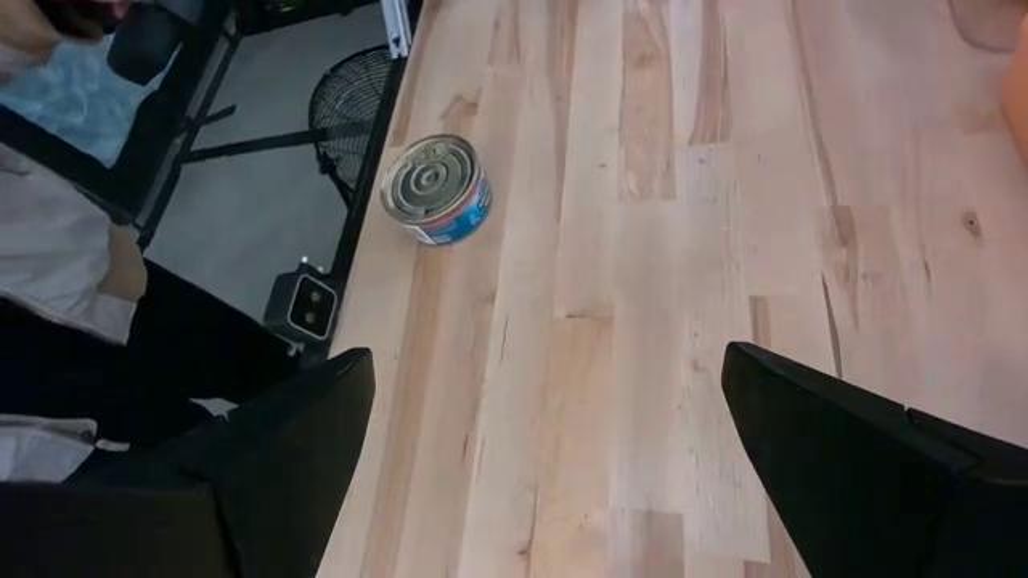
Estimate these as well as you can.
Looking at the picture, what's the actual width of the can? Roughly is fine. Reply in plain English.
roughly 8 cm

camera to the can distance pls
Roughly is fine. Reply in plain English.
The can sits about 41 cm away.

